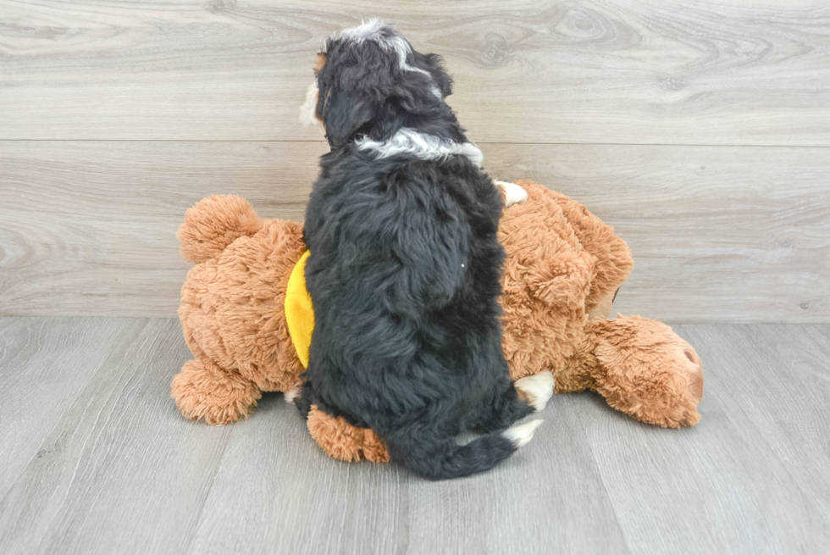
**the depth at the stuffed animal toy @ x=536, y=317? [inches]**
I'd estimate 23.4 in.

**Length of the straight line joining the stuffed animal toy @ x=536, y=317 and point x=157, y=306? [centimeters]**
Close to 43.3 cm.

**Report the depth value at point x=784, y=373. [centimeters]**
It's about 71.7 cm away.

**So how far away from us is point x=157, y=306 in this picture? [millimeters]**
About 812 mm from the camera.

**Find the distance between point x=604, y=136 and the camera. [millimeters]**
The camera is 717 mm from point x=604, y=136.

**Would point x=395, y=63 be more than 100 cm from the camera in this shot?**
no

